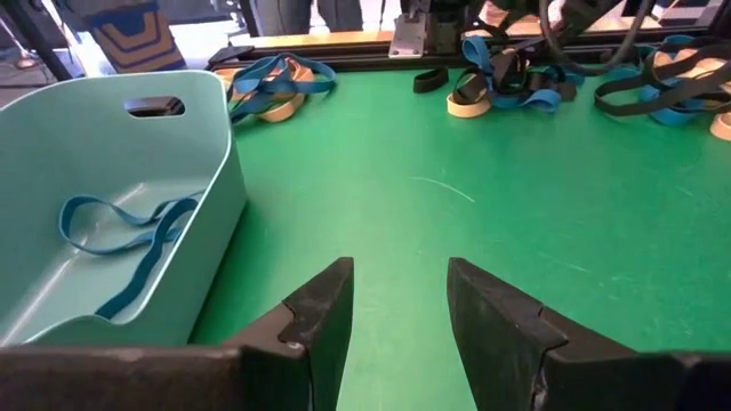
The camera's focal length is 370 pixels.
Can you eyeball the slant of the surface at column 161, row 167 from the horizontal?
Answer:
~79°
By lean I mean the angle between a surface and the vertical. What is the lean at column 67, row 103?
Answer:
~9°
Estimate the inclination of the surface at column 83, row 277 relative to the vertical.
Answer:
~88°
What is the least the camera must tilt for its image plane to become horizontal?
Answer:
~46°
